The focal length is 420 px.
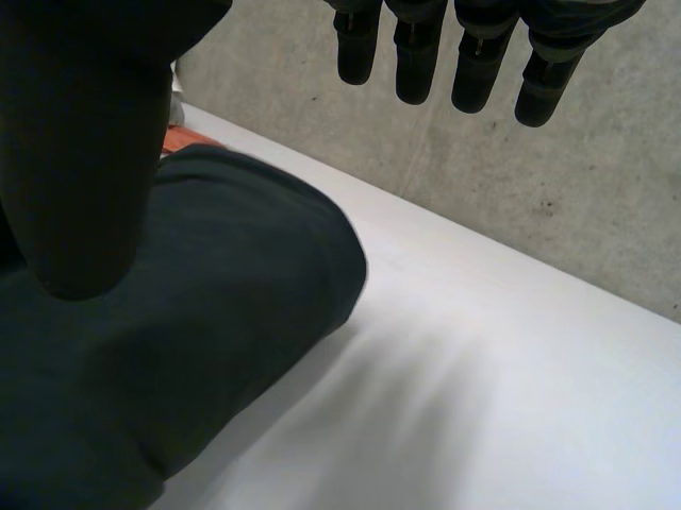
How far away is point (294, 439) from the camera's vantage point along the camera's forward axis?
0.206 meters

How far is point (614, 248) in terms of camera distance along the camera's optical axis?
54.4cm

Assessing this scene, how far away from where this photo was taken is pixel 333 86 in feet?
2.333

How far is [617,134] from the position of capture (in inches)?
20.27

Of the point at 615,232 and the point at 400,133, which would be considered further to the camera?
the point at 400,133

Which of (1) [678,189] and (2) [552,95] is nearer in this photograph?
(2) [552,95]

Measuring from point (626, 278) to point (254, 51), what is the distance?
715mm

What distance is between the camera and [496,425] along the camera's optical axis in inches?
9.99

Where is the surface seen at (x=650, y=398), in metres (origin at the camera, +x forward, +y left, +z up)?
(0.331, -0.251, -0.118)

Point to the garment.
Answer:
[160,372]

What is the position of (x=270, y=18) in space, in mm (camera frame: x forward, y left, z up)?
(748, 119, 419)

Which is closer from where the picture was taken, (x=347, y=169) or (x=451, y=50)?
(x=451, y=50)

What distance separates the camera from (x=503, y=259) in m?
0.549

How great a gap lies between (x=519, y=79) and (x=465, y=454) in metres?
0.508

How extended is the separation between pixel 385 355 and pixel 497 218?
15.93 inches

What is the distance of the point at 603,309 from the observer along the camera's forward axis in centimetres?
48.7

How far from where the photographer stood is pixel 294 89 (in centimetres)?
75.5

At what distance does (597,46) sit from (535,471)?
50.8 centimetres
